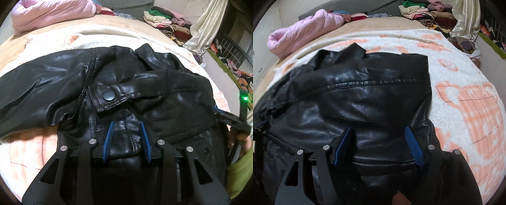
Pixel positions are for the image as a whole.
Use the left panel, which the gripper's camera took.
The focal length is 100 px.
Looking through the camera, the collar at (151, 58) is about 0.236 metres away.
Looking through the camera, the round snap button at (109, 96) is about 0.122 metres away.
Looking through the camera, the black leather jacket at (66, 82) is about 0.113 metres away.
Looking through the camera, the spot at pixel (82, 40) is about 0.244 metres away.
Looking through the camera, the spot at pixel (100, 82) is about 0.143 metres away.
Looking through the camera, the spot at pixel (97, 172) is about 0.077 metres away.
